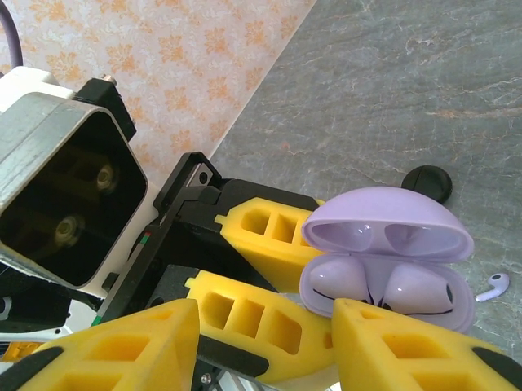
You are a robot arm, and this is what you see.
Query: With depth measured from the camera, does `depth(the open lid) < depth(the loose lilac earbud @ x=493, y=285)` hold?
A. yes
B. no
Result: A
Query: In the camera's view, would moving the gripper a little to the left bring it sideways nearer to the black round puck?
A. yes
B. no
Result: B
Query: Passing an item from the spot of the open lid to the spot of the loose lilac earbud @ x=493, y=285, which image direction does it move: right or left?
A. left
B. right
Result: B
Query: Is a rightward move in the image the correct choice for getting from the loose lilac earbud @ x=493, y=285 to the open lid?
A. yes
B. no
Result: B
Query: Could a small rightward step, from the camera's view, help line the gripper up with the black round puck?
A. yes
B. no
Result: A
